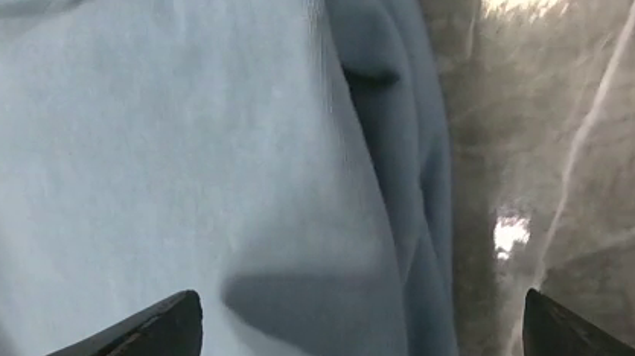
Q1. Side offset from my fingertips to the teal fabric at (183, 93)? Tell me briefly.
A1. Around 4.2 centimetres to the left.

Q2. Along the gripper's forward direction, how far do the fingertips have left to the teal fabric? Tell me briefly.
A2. 3.5 centimetres from the fingertips.

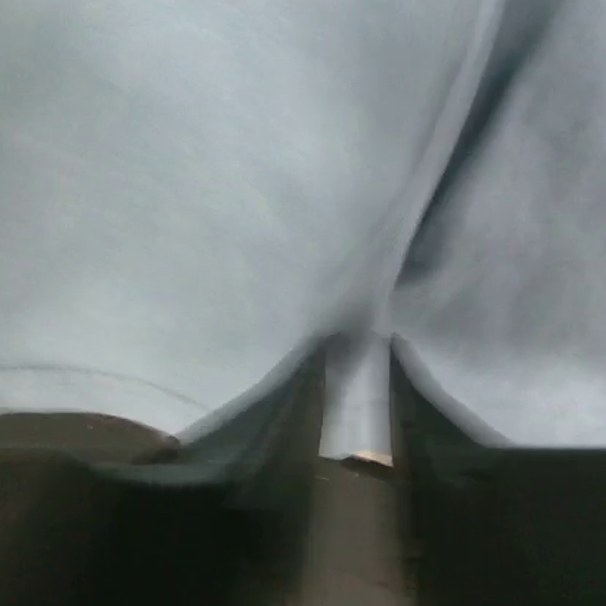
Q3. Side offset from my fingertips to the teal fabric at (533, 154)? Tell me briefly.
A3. Around 4.6 centimetres to the right.

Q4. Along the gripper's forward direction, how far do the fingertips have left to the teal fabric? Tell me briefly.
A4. 4.3 centimetres from the fingertips.

